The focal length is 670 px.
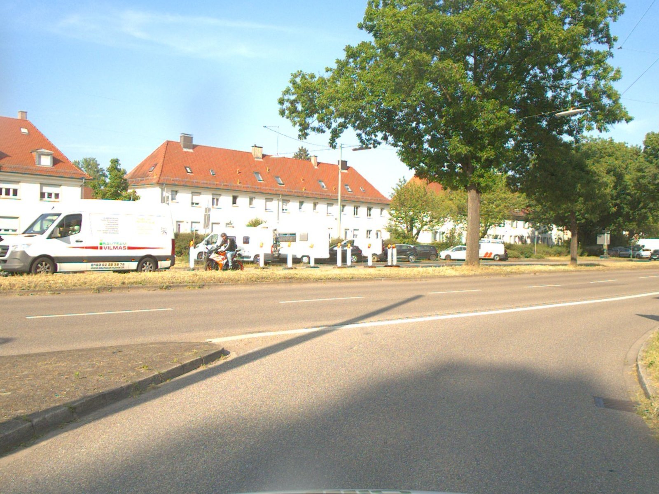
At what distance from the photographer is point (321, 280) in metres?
22.3

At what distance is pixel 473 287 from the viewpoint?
23317mm

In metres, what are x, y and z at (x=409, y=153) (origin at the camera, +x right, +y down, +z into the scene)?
(3.68, -4.12, 30.72)

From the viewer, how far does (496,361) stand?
9340mm

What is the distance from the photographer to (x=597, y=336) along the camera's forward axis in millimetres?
12287

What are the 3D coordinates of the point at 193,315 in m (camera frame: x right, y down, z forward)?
(-2.68, 1.28, 13.07)

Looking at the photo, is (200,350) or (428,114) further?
(428,114)

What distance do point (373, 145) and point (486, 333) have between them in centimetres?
2240

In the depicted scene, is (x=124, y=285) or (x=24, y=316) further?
(x=124, y=285)

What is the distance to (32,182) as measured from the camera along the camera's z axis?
55895mm

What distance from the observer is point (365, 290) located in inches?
809

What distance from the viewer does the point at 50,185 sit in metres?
57.0

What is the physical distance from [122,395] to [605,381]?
19.0 ft

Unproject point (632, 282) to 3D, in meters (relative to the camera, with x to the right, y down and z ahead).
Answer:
(13.35, 1.48, 29.50)

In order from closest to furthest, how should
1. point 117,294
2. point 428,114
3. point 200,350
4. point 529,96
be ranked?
1. point 200,350
2. point 117,294
3. point 428,114
4. point 529,96

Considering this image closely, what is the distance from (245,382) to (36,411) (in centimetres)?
236

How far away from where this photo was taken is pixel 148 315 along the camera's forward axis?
42.6 ft

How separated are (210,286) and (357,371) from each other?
11365 millimetres

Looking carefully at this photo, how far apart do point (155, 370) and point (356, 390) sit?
2.17 m

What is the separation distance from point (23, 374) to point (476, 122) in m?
25.6

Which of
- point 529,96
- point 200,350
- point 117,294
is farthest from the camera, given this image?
point 529,96

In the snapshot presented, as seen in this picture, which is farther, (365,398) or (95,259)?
(95,259)

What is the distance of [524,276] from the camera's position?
3173 centimetres
